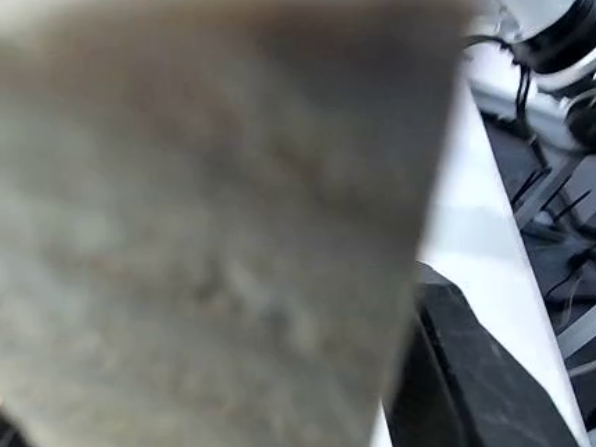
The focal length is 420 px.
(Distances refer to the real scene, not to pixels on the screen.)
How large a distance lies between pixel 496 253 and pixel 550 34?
0.187m

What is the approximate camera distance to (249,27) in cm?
4.2

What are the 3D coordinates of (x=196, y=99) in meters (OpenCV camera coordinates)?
(-0.010, -0.013, 0.043)

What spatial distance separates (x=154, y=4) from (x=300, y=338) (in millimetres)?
40

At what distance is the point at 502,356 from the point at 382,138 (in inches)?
1.50

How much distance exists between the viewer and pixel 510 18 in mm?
308

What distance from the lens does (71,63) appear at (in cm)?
4.0

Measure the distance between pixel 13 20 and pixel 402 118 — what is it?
0.040 m

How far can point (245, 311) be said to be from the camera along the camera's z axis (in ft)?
0.165

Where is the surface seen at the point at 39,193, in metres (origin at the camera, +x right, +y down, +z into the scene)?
(-0.026, -0.003, 0.042)

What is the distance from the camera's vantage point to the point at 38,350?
0.155ft

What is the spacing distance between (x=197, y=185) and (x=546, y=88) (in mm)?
371

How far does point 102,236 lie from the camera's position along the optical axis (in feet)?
0.145

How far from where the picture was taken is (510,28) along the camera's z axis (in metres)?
0.314

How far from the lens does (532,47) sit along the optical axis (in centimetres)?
31.7

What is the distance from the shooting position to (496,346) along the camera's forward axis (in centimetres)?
6.2

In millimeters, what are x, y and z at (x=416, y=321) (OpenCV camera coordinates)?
(18, 15, 65)
